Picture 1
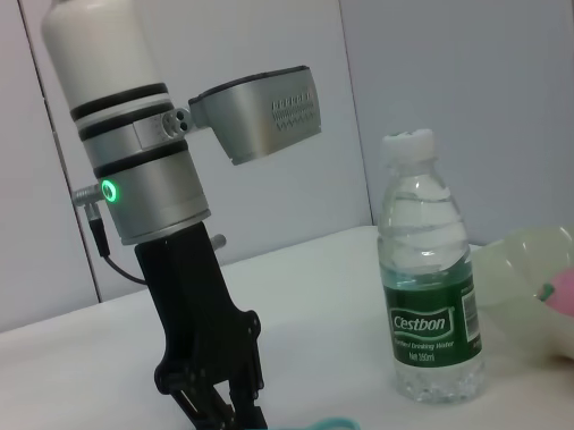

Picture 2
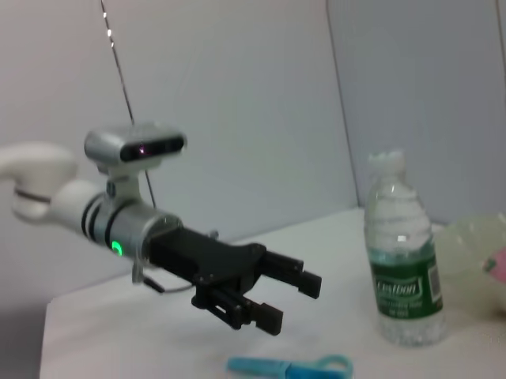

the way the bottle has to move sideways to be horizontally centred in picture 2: left.
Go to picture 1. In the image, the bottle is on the right.
